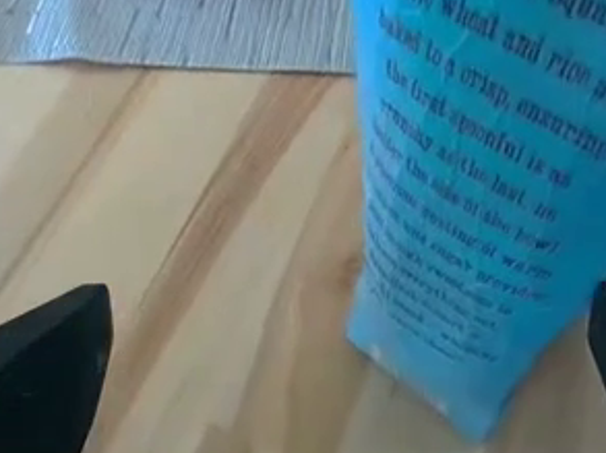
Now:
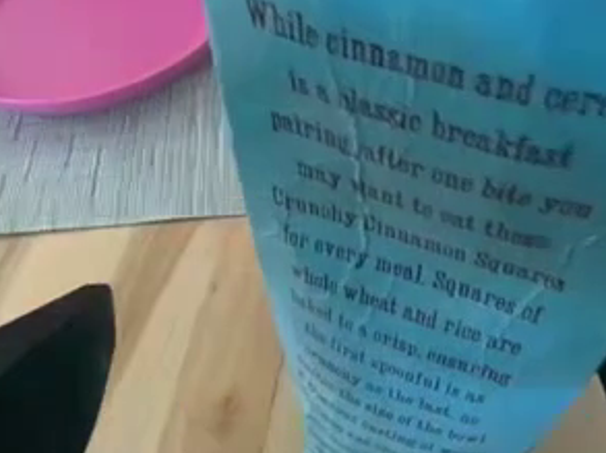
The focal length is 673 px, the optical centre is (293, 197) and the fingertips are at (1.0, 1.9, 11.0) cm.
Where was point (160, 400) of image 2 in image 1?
[280, 249]
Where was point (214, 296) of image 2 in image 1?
[344, 154]
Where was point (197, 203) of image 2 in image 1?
[335, 59]
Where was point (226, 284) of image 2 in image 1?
[356, 144]
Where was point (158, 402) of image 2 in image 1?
[278, 251]
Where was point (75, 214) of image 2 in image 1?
[208, 54]
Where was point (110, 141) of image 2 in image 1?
out of view
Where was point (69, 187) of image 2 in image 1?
[203, 27]
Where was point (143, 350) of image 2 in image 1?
[268, 193]
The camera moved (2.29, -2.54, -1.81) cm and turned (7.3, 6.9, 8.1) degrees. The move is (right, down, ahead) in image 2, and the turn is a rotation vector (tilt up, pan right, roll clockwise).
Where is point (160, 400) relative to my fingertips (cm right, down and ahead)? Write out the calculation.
In image 1: (280, 249)
Lens distortion: small
With the camera's turn undone = (280, 249) rotated by (-7.3, -6.9, -8.1) degrees = (211, 344)
Shift in y = 344 − 400 = -56 px
Pixels from centre = 344 − 197 = 147 px
Depth = (focal length × move down − pixels from centre × move ahead) / shift = (673 × (-2.54) − 147 × (-1.81)) / (-56) = (-1709.42 − (-266.07)) / (-56) = -1443.35 / (-56) = 25.8 cm
Right of the camera = (x − centre x) × depth / focal length = (160 − 293) × 25.8 / 673 = -5.1 cm
Down from the camera = (y − centre y) × depth / focal length = (400 − 197) × 25.8 / 673 = 7.8 cm
From the fingertips = (right, down, depth) − fingertips = (-5.1, 7.8, 25.8) − (1.0, 1.9, 11.0) = (-6.1, 5.9, 14.8) cm
Would the fingertips close on that exact spot? no
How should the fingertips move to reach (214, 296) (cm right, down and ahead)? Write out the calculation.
In image 1: (344, 154)
Lens distortion: small
With the camera's turn undone = (344, 154) rotated by (-7.3, -6.9, -8.1) degrees = (262, 239)
Shift in y = 239 − 296 = -57 px
Pixels from centre = 239 − 197 = 42 px
Depth = (focal length × move down − pixels from centre × move ahead) / shift = (673 × (-2.54) − 42 × (-1.81)) / (-57) = (-1709.42 − (-76.02)) / (-57) = -1633.4 / (-57) = 28.7 cm
Right of the camera = (x − centre x) × depth / focal length = (214 − 293) × 28.7 / 673 = -3.4 cm
Down from the camera = (y − centre y) × depth / focal length = (296 − 197) × 28.7 / 673 = 4.2 cm
From the fingertips = (right, down, depth) − fingertips = (-3.4, 4.2, 28.7) − (1.0, 1.9, 11.0) = (-4.4, 2.3, 17.7) cm
Would the fingertips close on that exact spot? no
